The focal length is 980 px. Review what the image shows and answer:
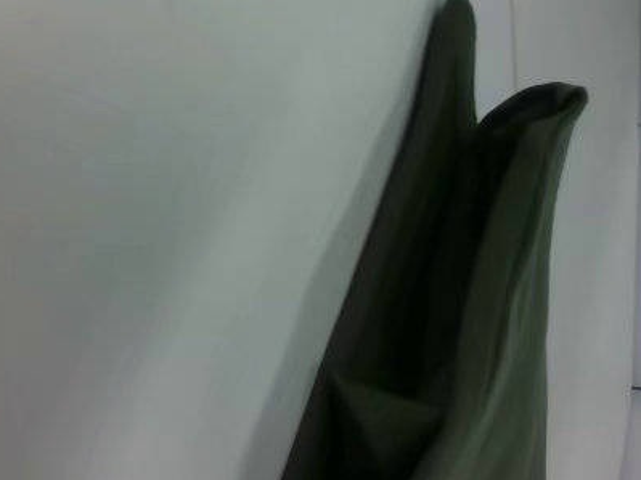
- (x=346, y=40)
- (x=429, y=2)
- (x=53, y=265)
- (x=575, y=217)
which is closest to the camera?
(x=53, y=265)

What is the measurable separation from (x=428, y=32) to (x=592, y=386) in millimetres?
566

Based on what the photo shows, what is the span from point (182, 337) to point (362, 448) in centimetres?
7.8

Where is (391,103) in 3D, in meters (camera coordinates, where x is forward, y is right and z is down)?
(0.269, 0.019, -0.037)

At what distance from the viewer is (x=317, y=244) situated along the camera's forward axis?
22.4 centimetres

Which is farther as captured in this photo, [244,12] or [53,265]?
[244,12]

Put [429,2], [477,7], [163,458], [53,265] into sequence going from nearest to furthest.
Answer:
[53,265] < [163,458] < [429,2] < [477,7]

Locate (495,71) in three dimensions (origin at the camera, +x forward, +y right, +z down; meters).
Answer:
(0.393, 0.068, -0.066)

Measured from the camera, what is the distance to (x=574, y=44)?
22.96 inches

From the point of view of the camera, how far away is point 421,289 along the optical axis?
10.97 inches

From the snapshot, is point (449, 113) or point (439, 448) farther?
point (449, 113)

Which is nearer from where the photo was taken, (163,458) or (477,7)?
(163,458)

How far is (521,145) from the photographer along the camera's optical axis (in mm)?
299

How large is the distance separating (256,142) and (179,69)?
0.03 metres

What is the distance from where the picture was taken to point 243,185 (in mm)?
184

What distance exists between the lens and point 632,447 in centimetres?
122.9

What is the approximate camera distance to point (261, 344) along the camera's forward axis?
197 mm

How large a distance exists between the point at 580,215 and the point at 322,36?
483mm

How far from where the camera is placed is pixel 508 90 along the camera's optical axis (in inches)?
16.54

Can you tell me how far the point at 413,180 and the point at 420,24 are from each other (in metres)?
0.05

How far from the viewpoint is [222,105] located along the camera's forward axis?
17.3 cm

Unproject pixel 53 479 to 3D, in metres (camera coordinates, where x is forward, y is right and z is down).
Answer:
(0.132, -0.037, 0.033)

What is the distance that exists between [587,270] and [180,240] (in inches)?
23.50
